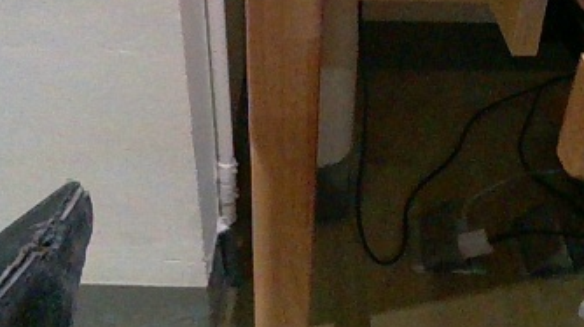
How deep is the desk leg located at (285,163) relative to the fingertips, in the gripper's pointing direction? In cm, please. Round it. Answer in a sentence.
Along the tool axis, the desk leg located at (285,163) sits beyond the tool tip by 25 cm.

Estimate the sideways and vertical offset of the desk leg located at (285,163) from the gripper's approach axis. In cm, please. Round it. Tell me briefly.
Move 2 cm left and 18 cm down.

